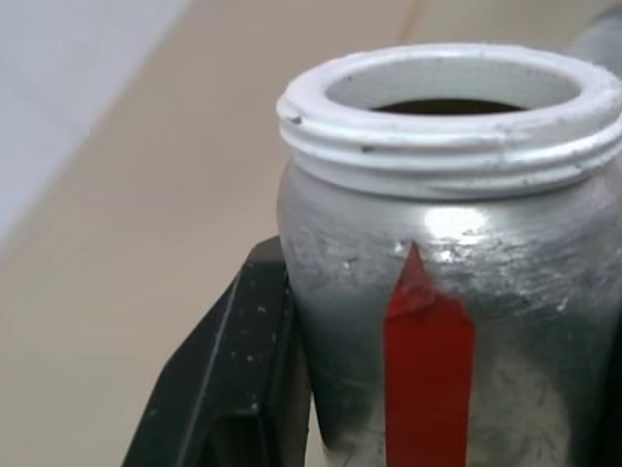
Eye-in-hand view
Q1. distance from pixel [591, 454] to pixel [585, 312] in metres?
A1. 0.024 metres.

Q2. what is distance of pixel [389, 80] to the camera
Measure in metres.
A2. 0.076 metres.

Q3. Pixel [71, 151] closer than pixel [168, 398]? Return a boolean.
A3. False

Q4. Any idea how far pixel [71, 151] is from pixel [168, 398] in metres?
A4. 0.580 metres.

Q5. distance between pixel [337, 385] and pixel [389, 80] in metres?
A5. 0.039 metres.

